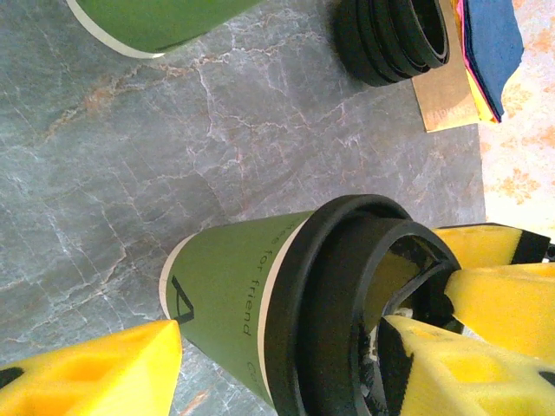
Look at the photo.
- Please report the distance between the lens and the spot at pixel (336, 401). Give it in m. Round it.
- Roughly 0.09 m.
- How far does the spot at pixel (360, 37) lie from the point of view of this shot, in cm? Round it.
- Roughly 26 cm.
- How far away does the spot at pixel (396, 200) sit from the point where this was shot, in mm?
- Roughly 350 mm.
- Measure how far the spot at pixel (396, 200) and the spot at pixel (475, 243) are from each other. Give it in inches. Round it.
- Roughly 7 in.
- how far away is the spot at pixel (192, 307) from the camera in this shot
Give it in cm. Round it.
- Roughly 14 cm.
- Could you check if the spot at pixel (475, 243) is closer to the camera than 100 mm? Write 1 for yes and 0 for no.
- 0
